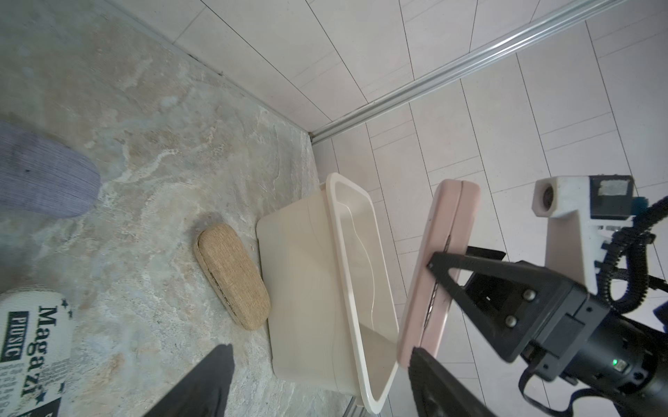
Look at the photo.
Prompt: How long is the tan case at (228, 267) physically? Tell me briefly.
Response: Around 156 millimeters, longest side.

